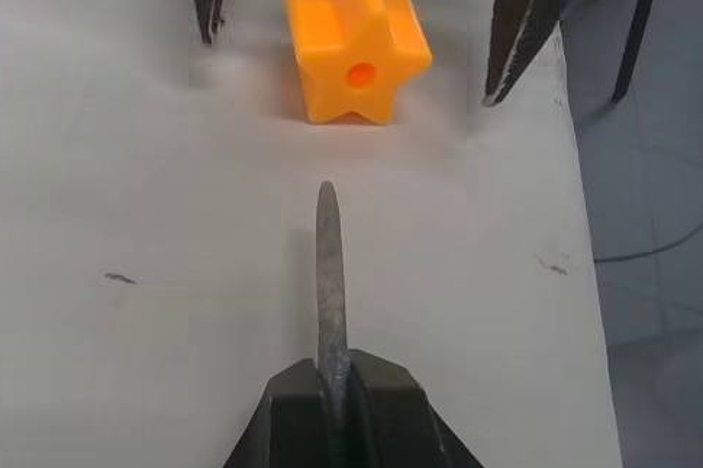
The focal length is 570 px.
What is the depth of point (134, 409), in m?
0.103
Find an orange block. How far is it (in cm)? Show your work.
Pixel: (360, 42)
Endpoints: (298, 60), (421, 36)
Size in the image = sqrt((421 - 298)^2 + (60 - 36)^2) = 125 px
True size: about 3.0 cm
Distance from the camera = focal length * true size / size in the image = 570 * 3.0 / 125 = 13.7 cm
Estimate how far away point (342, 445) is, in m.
0.079
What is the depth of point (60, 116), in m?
0.140
